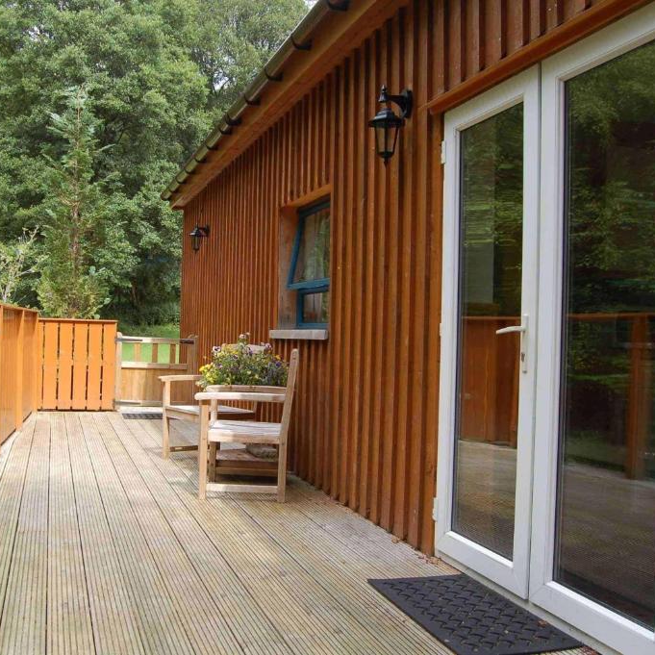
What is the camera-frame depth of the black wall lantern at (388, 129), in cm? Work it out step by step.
Edge pixels: (408, 88), (384, 161)
Real size across the view ~ 36.6 cm
Apparent size = sqrt((408 - 384)**2 + (161 - 88)**2) = 77 px
Focal length ~ 750 px
Distance = focal length * real size / apparent size = 750 * 36.6 / 77 = 356.5 cm
